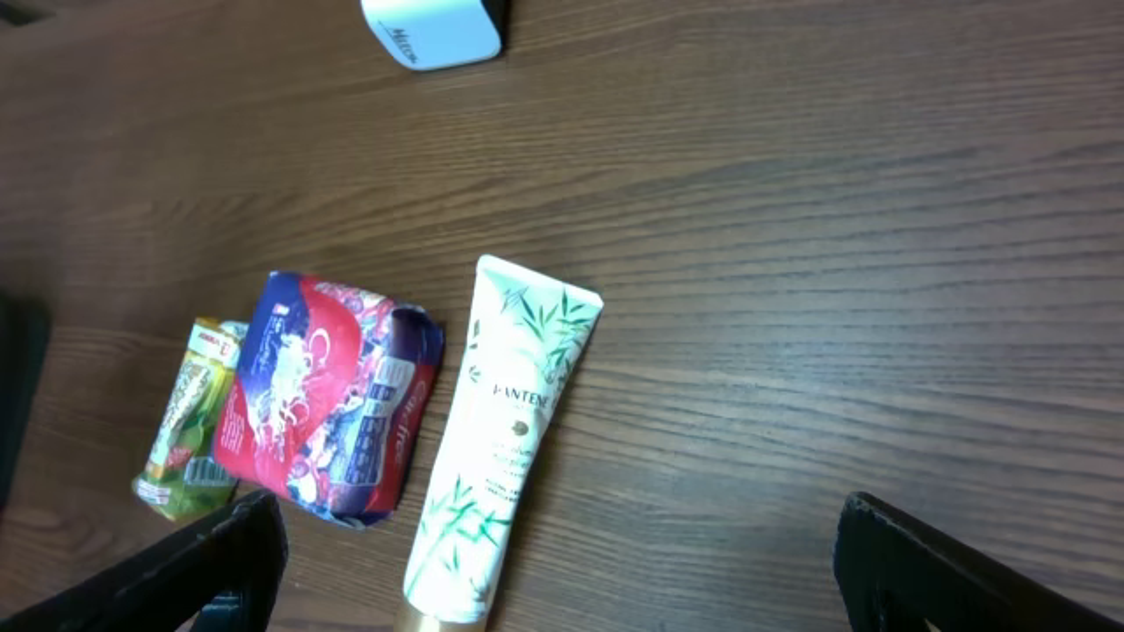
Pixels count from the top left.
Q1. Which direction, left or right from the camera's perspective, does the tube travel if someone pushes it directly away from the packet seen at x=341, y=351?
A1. Right.

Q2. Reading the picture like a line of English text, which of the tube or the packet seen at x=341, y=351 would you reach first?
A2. The packet.

